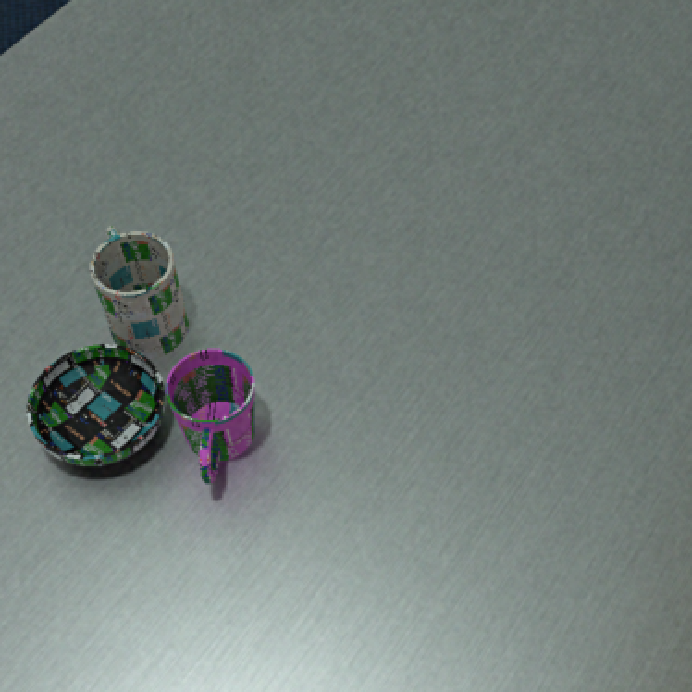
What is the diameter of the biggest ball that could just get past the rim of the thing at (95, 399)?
119 millimeters.
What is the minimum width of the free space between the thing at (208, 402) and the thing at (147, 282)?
68 millimeters.
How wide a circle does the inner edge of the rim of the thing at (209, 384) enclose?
74 millimeters.
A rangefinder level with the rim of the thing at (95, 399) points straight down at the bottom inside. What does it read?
37 millimeters.
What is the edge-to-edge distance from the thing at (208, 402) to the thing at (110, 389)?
11 millimeters.
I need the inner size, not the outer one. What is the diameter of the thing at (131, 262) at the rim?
70 millimeters.
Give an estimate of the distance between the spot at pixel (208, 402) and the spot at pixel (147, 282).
148 millimeters.
